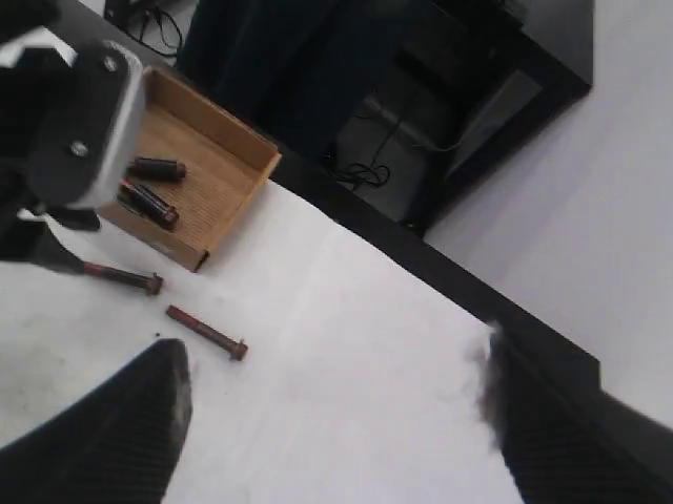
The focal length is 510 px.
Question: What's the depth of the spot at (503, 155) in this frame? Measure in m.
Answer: Close to 1.394 metres.

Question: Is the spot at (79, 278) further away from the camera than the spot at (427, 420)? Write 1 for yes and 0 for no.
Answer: 0

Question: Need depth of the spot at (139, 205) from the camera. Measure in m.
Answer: Its depth is about 0.462 metres.

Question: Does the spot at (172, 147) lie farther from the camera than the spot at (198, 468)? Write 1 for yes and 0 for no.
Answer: 1

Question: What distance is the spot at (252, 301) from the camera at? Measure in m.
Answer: About 0.475 metres from the camera.

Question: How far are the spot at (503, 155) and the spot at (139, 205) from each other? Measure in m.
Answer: 1.135 metres or so.

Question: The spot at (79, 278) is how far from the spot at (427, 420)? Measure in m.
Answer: That's roughly 0.334 metres.

